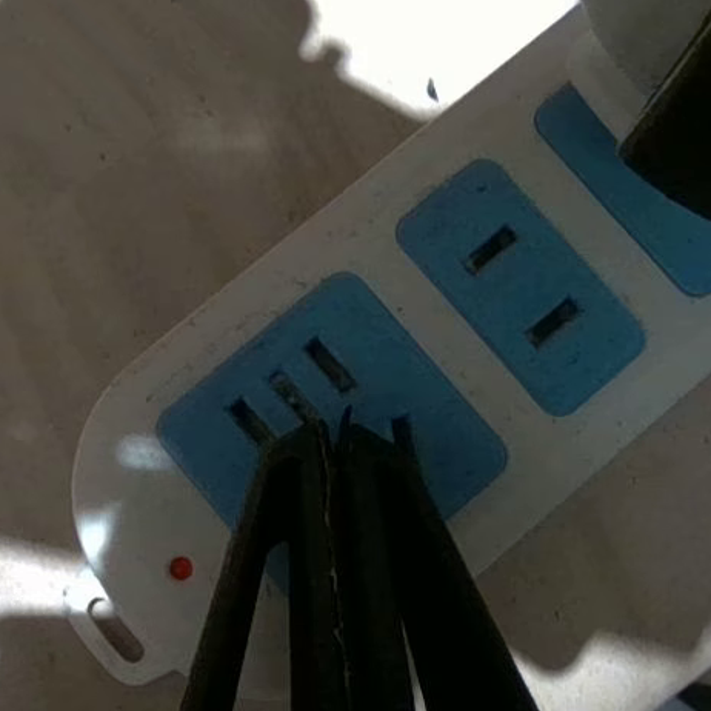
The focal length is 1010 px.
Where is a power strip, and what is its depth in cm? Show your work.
Location: (430, 297)
Endpoints: (325, 208), (561, 502)
Span in pixels = sqrt((561 - 325)^2 + (502 - 208)^2) = 377 px
True span ≈ 5.3 cm
Depth = focal length * true span / span in pixels = 1010 * 5.3 / 377 = 14.2 cm
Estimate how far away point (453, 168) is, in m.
0.144
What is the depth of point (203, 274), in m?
0.169
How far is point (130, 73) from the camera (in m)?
0.173
